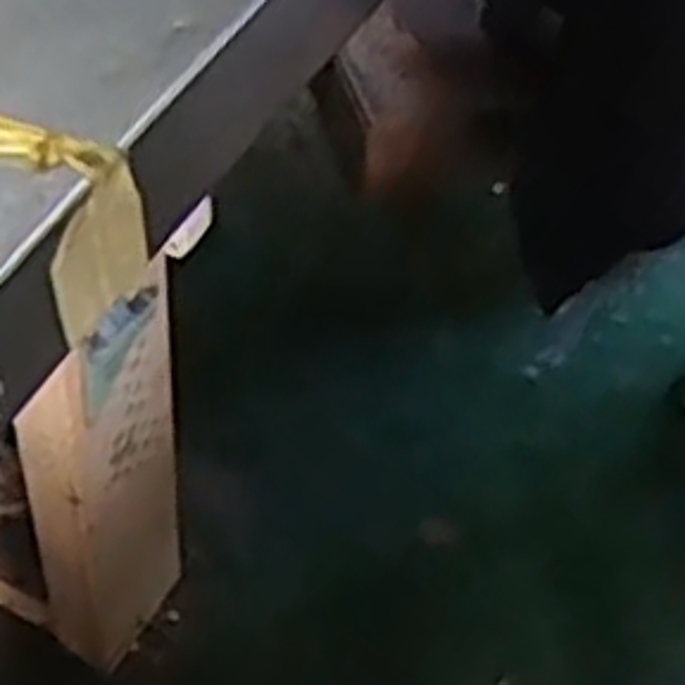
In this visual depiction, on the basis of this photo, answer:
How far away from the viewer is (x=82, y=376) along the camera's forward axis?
76.2 cm

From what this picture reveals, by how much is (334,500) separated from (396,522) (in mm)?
51

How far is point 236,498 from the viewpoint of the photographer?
115.7 cm

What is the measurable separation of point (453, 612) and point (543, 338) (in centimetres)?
28.3

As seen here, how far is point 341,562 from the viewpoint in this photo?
1.144 meters

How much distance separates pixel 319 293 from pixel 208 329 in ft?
0.374

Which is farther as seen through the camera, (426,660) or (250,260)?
(250,260)

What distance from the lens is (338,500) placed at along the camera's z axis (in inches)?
46.15

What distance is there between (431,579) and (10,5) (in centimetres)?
74.9

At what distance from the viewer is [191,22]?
0.470 meters

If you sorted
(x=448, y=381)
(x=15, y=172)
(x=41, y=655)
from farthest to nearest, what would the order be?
(x=448, y=381) → (x=41, y=655) → (x=15, y=172)

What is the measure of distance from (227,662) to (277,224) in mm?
404

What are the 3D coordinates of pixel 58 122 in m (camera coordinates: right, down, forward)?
(-0.086, -0.067, 0.444)

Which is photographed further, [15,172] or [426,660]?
[426,660]

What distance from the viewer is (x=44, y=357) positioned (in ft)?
1.451

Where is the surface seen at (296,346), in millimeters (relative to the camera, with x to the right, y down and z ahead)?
(-39, 3, 1244)

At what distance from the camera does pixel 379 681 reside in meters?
1.086

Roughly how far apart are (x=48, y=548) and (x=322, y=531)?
0.289 meters

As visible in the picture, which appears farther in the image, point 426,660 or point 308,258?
point 308,258

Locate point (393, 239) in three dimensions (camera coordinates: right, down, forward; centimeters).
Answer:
(4.4, -9.1, 132.3)

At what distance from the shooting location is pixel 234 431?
118.3 centimetres

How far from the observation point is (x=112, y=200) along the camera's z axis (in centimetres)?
44.4

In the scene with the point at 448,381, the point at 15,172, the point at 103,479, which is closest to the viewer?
the point at 15,172
